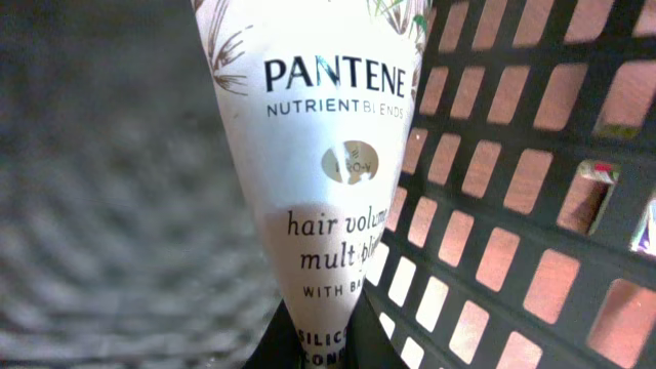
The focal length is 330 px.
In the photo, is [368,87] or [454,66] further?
[454,66]

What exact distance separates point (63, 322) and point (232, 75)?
0.660ft

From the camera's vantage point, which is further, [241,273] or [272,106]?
[241,273]

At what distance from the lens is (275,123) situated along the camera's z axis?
0.069 metres

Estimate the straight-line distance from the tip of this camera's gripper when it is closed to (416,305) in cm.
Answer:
10.5

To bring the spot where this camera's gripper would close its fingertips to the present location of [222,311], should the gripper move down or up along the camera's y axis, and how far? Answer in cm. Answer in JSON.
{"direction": "down", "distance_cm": 5.2}

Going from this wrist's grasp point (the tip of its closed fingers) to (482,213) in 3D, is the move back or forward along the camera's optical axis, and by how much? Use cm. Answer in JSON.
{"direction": "forward", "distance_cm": 6.2}

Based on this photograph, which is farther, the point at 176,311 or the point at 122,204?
the point at 176,311

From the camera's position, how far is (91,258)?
184 millimetres

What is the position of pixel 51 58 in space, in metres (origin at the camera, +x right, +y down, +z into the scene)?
(-0.131, -0.059, 0.155)

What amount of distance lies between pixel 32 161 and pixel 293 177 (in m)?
0.167

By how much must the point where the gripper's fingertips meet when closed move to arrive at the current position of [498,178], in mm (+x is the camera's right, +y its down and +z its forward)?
(79, -37, 58)

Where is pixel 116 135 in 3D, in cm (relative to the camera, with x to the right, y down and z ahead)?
(-11.2, -2.6, 17.4)

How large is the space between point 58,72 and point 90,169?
0.049m

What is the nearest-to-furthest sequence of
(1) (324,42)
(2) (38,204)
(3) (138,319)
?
(1) (324,42), (2) (38,204), (3) (138,319)

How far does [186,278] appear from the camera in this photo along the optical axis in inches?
8.21

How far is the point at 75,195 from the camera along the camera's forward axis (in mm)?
173

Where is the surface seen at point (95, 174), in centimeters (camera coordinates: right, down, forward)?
(-12.3, -0.6, 17.4)

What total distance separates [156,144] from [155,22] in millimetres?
63

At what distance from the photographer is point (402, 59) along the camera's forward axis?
75 millimetres

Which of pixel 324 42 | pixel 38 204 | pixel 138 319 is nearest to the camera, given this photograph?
pixel 324 42

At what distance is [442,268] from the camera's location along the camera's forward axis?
0.172 m

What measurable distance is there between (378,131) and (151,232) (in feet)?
0.557

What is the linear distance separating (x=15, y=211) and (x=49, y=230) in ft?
0.054

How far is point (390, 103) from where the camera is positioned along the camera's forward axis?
7.5cm

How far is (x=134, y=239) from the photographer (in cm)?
19.0

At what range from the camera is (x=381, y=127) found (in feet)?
0.245
